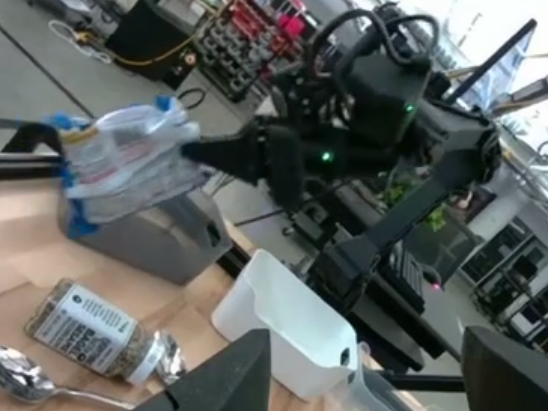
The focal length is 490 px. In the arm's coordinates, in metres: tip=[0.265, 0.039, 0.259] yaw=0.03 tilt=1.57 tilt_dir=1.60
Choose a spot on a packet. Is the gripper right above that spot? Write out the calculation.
Packet: at (125, 158)
Going straight down, the gripper lands: below the picture
Gap right in the picture ≈ -0.135 m
Gap up in the picture ≈ 0.338 m
Picture right, in the arm's axes = (cos(yaw), sin(yaw)) = (cos(0.03), sin(0.03)) = (1.000, 0.030)
Picture up, in the arm's axes = (-sin(yaw), cos(yaw)) = (-0.030, 1.000)
Move = gap right × picture right + gap up × picture up = -0.135 × (1.000, 0.030) + 0.338 × (-0.030, 1.000) = (-0.145, 0.334) m
Target = tip + move = (0.265, 0.039) + (-0.145, 0.334) = (0.120, 0.373) m
Distance to move = √((-0.145)² + 0.334²) = 0.364 m
Lined up (within 0.02 m)? 0.364 ≥ 0.02, so no
